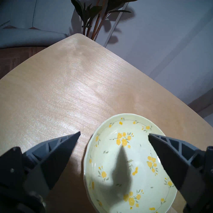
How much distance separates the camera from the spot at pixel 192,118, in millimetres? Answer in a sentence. In camera coordinates, the spot at pixel 192,118 has a depth of 372 mm.
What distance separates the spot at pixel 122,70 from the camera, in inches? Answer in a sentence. From where the picture was taken, the spot at pixel 122,70 is about 13.0 in away.
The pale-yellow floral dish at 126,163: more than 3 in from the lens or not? yes
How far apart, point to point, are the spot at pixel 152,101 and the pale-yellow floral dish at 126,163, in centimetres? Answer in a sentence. The segment joining the spot at pixel 152,101 and the pale-yellow floral dish at 126,163 has a length of 20.7 cm.
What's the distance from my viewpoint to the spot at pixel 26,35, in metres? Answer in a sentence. In camera coordinates, the spot at pixel 26,35 has a depth of 1.048 m.
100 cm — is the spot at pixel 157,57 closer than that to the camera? no
